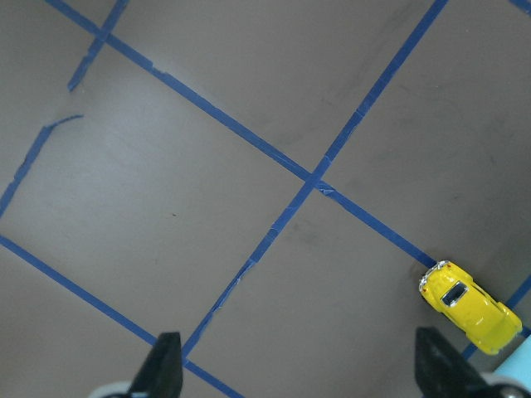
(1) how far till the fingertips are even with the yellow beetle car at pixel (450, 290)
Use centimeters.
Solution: 19.7 centimeters
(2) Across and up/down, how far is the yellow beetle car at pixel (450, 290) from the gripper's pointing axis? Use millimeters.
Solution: right: 160 millimeters / down: 46 millimeters
